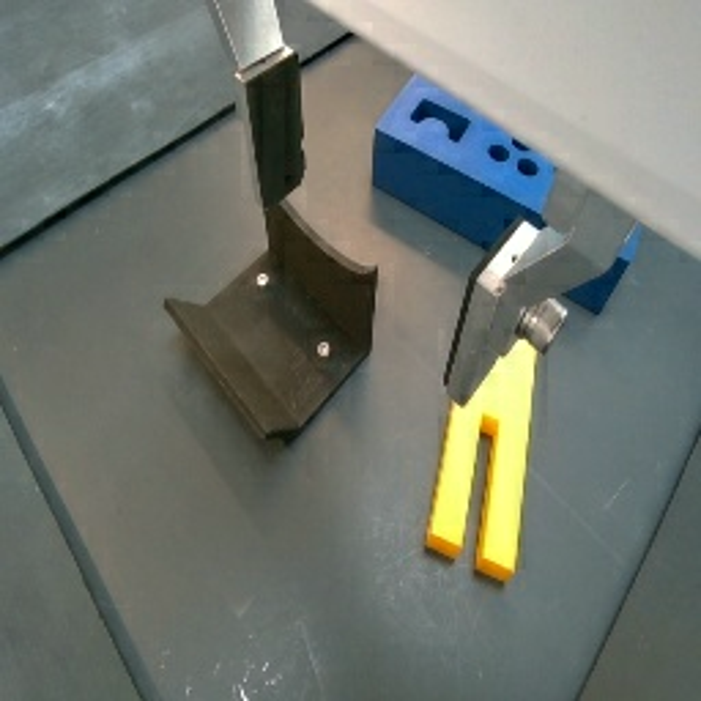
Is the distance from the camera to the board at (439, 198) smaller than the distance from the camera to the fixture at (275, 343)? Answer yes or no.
no
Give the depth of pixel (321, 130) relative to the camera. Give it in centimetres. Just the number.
47.1
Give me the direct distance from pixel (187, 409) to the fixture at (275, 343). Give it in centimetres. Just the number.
7.6
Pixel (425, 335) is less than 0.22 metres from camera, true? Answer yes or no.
no
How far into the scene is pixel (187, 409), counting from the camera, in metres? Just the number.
0.322
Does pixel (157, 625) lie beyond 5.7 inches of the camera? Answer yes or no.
yes
